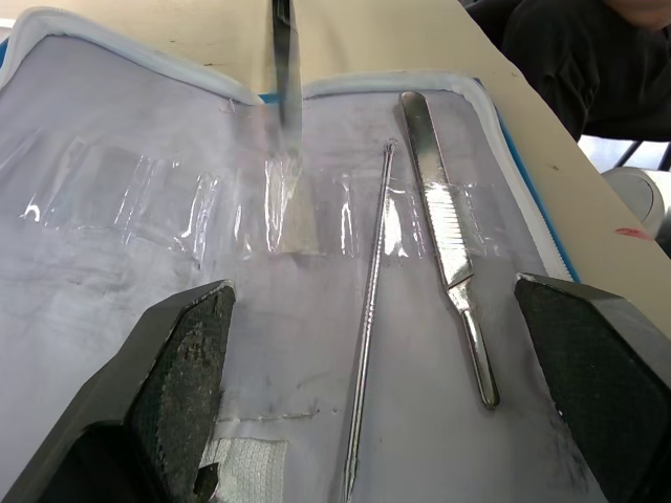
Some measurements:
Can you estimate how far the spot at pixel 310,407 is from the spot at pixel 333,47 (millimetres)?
190 millimetres
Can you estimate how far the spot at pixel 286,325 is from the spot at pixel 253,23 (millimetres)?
211 millimetres
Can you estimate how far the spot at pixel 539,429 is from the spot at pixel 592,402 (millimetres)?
14 millimetres
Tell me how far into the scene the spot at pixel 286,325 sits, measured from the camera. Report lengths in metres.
0.097 metres
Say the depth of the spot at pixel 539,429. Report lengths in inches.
3.2 inches
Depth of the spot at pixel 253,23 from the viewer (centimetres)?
24.0 centimetres
